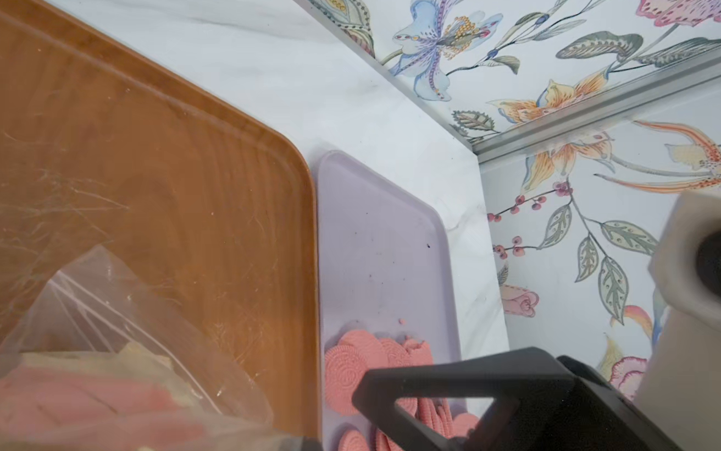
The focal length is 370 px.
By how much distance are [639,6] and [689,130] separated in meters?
0.207

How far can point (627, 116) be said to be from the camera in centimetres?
63.0

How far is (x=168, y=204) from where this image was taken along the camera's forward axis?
183mm

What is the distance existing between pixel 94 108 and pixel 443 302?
1.180 feet

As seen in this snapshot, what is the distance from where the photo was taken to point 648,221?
59.4 centimetres

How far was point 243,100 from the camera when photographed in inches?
9.86

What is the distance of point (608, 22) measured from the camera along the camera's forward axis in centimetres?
49.2

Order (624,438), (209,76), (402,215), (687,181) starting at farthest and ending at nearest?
(687,181)
(402,215)
(209,76)
(624,438)

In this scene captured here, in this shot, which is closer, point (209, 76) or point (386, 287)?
point (209, 76)

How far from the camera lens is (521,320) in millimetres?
656

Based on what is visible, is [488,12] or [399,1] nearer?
[399,1]

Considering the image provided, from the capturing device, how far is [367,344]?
27.2 centimetres

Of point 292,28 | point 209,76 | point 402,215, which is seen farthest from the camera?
point 402,215

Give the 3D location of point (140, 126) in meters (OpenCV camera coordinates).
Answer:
(-0.114, -0.048, 0.180)

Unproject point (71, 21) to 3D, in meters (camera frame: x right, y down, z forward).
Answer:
(-0.131, -0.086, 0.154)

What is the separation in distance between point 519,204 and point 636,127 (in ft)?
0.582

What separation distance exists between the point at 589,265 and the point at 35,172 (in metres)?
0.681

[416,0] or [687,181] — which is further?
[687,181]

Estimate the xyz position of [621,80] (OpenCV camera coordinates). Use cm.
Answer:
(36.2, -18.9, 60.6)

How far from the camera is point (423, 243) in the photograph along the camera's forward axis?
417 millimetres

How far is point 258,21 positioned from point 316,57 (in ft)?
0.212

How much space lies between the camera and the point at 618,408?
0.124 metres

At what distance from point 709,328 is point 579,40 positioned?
0.490m
